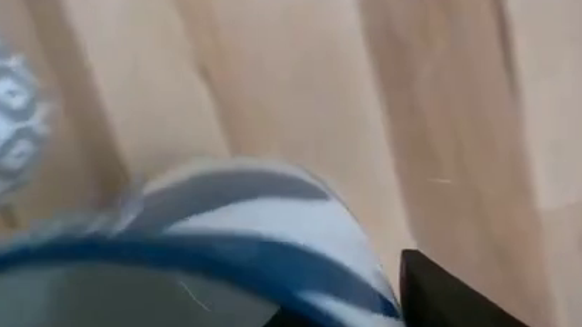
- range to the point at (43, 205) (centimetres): 16.6
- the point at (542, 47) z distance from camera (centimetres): 14.3
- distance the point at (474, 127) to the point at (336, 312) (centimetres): 10.1
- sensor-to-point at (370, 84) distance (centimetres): 15.0
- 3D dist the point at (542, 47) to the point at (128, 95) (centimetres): 13.4
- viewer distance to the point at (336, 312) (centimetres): 7.2
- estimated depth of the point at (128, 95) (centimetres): 15.7
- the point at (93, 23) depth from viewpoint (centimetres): 15.4
